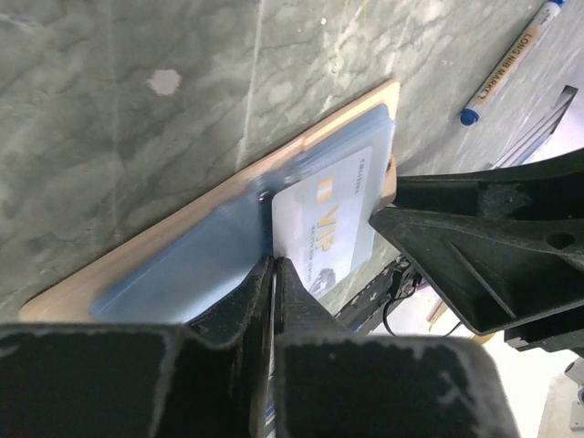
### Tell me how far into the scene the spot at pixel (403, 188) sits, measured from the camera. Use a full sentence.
The camera is separated from the spot at pixel (403, 188) by 19.9cm.

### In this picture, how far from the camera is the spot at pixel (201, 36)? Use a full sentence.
The range from the camera to the spot at pixel (201, 36) is 8.7cm.

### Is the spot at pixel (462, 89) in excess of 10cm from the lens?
yes

